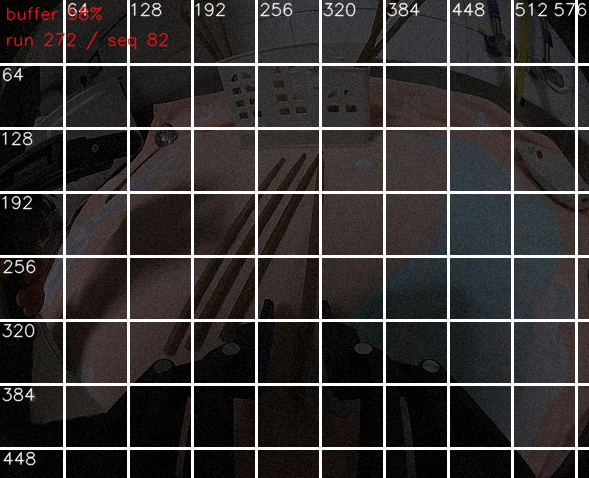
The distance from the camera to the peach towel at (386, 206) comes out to 19 cm.
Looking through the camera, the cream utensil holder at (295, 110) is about 24 cm away.
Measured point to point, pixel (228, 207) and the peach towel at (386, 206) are 15 cm apart.
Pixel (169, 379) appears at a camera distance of 6 cm.
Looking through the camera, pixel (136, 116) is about 44 cm away.
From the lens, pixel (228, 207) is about 22 cm away.
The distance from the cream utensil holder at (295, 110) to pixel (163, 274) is 24 cm.
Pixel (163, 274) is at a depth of 17 cm.
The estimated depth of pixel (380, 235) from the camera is 16 cm.
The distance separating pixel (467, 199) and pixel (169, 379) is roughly 27 cm.
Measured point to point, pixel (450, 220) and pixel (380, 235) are 7 cm apart.
